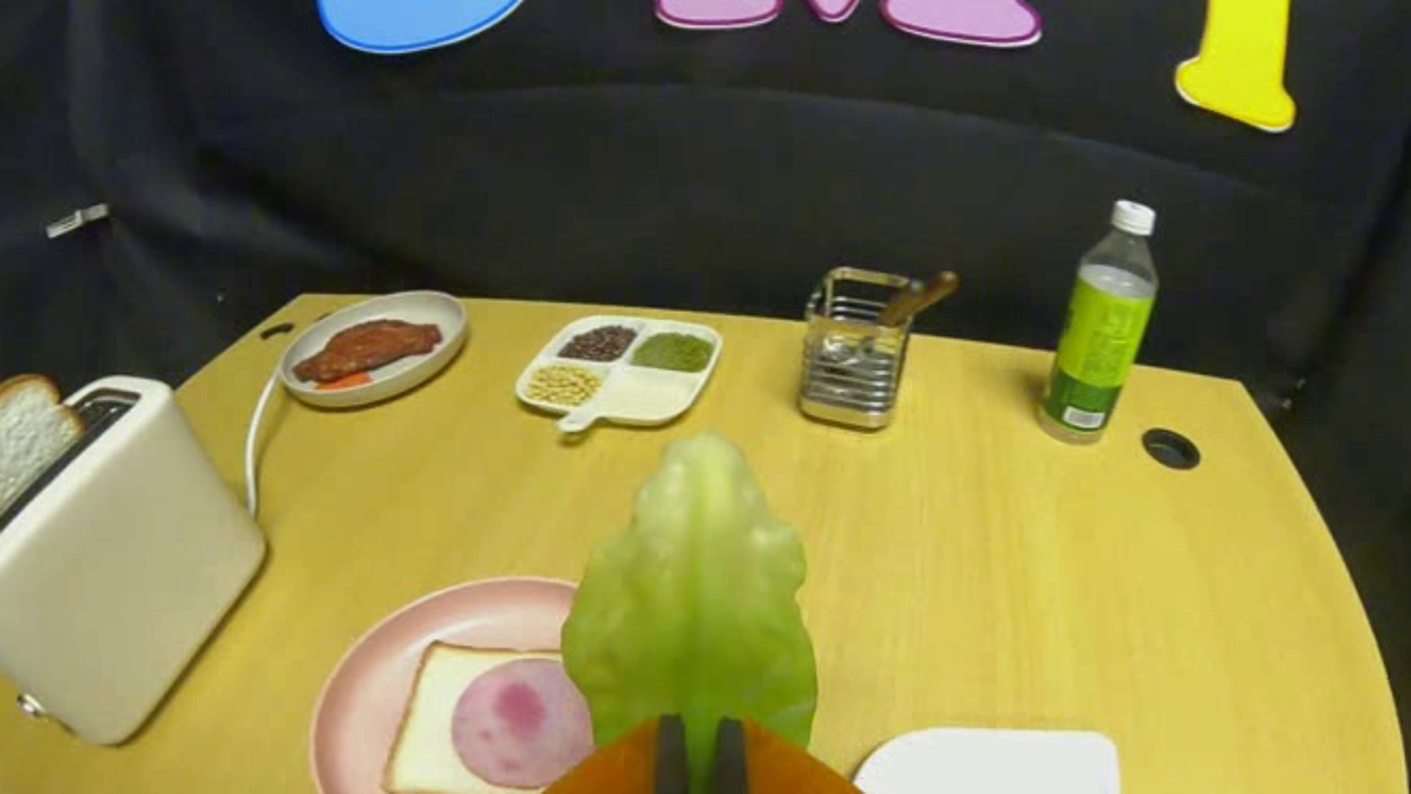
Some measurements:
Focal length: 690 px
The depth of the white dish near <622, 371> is 59.4cm.
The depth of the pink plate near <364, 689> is 32.5cm.
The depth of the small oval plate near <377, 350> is 66.4cm.
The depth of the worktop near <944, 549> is 42.6cm.
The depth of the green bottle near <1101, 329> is 44.5cm.
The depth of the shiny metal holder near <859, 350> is 49.7cm.
